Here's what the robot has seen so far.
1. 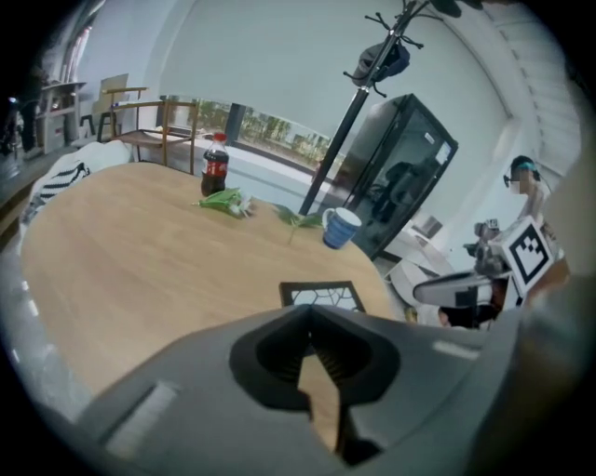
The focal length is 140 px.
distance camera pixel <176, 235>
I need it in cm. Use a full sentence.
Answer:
Measured from the camera, pixel <176, 235> is 19.2 cm away.
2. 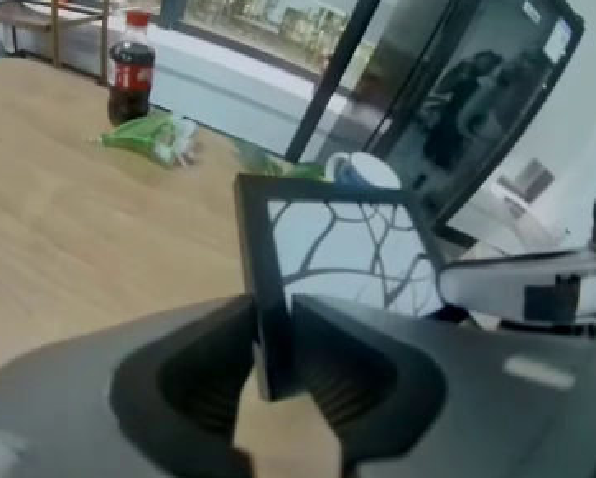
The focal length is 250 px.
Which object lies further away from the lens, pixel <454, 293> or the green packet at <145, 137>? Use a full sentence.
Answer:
Of the two, pixel <454, 293> and the green packet at <145, 137>, the farther is the green packet at <145, 137>.
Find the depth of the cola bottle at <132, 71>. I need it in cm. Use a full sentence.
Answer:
The distance between the camera and the cola bottle at <132, 71> comes out to 19.9 cm.
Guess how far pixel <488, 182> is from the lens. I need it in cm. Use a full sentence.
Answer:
Along the camera's viewing axis, pixel <488, 182> is 114.7 cm out.
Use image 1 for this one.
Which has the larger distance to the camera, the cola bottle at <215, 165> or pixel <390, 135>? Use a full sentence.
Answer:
In terms of distance to the camera, between the cola bottle at <215, 165> and pixel <390, 135> the larger belongs to pixel <390, 135>.
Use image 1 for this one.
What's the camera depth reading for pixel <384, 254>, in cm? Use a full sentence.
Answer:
The camera is separated from pixel <384, 254> by 134.1 cm.
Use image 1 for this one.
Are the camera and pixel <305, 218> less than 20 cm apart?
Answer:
no
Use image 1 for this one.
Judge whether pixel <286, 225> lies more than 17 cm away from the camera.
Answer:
yes
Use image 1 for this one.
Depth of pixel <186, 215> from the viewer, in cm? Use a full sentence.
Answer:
Pixel <186, 215> lies at roughly 23.1 cm from the camera.
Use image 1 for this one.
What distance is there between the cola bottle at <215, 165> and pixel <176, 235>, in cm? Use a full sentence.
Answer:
A string stretched from the cola bottle at <215, 165> to pixel <176, 235> would measure 16.1 cm.
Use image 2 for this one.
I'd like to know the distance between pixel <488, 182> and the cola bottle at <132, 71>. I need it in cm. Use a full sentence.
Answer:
Measured point to point, pixel <488, 182> and the cola bottle at <132, 71> are 152.3 cm apart.
